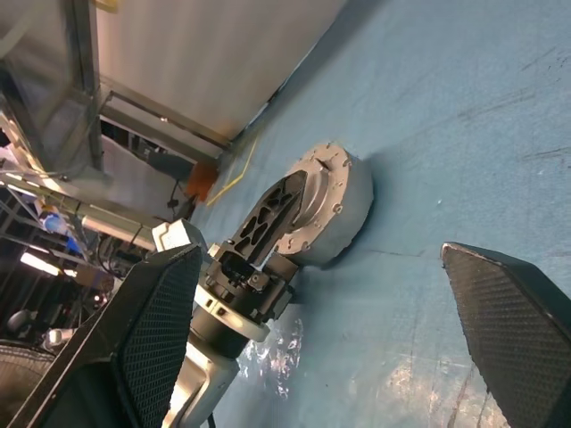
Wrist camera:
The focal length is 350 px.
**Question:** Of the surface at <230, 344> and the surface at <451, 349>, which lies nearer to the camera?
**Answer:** The surface at <451, 349>

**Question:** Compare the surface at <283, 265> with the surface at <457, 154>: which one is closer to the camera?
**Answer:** The surface at <457, 154>

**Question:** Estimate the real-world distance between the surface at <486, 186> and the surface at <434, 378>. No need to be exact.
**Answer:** 10 centimeters

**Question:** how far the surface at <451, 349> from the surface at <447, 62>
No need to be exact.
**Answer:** 20 centimeters

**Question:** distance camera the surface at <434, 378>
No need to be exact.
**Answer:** 16 centimeters

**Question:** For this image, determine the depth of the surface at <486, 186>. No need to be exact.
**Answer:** 18 centimeters

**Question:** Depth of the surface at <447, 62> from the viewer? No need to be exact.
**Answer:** 26 centimeters

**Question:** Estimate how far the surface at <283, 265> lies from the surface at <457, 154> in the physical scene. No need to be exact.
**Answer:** 14 centimeters

